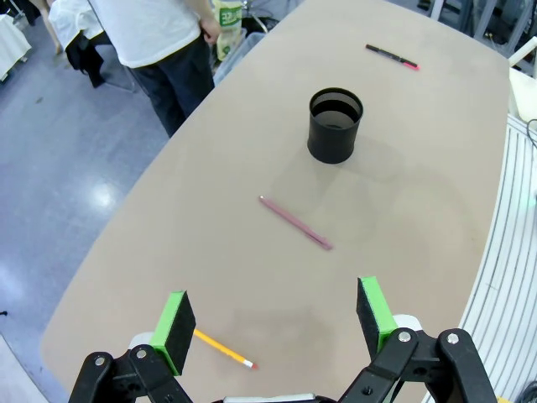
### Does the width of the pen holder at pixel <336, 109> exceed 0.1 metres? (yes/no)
no

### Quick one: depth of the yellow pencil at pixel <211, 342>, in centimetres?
~40.9 centimetres

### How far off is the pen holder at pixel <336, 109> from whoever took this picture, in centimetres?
~48.2 centimetres

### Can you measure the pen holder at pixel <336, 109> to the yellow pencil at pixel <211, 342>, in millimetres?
~415 millimetres

